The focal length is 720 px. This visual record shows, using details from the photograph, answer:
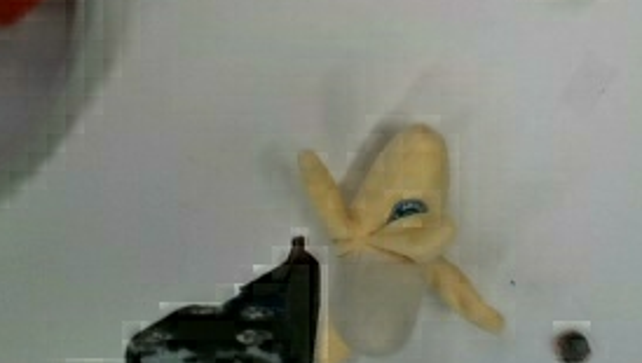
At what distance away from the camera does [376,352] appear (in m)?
0.349

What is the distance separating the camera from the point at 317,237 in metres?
0.354

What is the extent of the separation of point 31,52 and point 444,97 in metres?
0.209

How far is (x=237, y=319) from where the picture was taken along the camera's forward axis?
0.400ft

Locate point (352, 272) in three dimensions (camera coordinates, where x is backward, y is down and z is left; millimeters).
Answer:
(-347, 44, -15)

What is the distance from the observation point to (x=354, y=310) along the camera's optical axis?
34.7 cm

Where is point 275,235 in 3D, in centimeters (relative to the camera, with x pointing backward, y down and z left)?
(-35.7, 2.6, 2.2)

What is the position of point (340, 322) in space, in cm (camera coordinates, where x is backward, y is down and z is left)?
(-34.9, 6.7, -1.0)

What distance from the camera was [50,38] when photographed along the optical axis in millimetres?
371

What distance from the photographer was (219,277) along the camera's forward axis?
1.174 ft

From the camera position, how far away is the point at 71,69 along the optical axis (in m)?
0.371

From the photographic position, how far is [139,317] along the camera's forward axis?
359 mm

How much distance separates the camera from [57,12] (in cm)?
37.2
